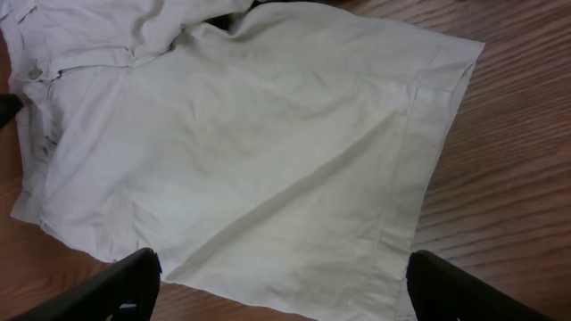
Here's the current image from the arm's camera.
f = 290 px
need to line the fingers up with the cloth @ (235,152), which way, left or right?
left
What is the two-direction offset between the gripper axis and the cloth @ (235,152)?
50 mm left / 46 mm down
